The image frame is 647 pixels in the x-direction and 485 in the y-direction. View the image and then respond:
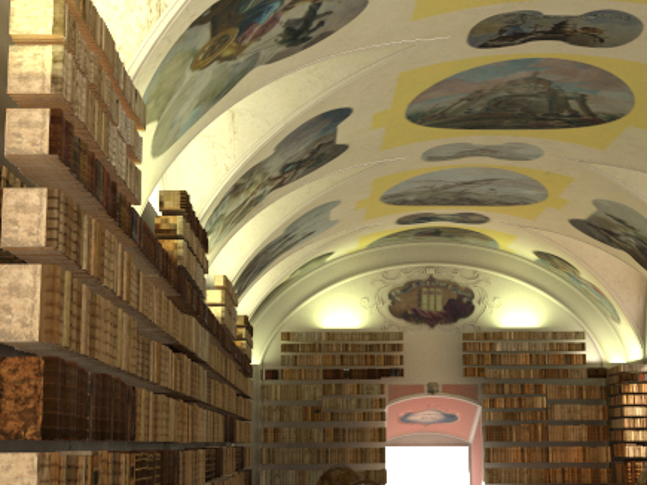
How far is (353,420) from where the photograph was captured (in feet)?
119

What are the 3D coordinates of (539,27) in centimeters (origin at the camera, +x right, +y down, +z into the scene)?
(302, -301, 1831)

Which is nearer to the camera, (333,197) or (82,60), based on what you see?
(82,60)

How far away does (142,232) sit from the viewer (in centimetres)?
1190

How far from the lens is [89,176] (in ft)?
30.0

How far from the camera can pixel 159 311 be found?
13.4m

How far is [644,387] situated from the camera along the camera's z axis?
3506cm

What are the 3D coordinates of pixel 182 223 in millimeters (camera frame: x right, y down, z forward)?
(-1701, -228, 15892)

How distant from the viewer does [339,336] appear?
36.6 m

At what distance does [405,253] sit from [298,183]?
13.8m

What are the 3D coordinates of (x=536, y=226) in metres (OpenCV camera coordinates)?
(5.38, -0.40, 33.32)

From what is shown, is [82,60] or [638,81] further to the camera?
[638,81]

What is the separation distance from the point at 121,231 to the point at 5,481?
11.6 ft

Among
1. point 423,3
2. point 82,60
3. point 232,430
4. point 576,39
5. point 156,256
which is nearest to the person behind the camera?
point 82,60

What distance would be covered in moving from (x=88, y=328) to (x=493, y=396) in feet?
95.4

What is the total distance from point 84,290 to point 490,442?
29270 mm

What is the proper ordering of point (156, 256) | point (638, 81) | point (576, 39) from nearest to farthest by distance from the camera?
1. point (156, 256)
2. point (576, 39)
3. point (638, 81)

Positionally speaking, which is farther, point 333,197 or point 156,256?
point 333,197

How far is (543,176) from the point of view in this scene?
27936mm

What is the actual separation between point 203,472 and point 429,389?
1906 centimetres

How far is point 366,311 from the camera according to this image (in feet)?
123

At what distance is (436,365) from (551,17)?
67.3 ft

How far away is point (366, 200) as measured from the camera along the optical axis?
2970cm
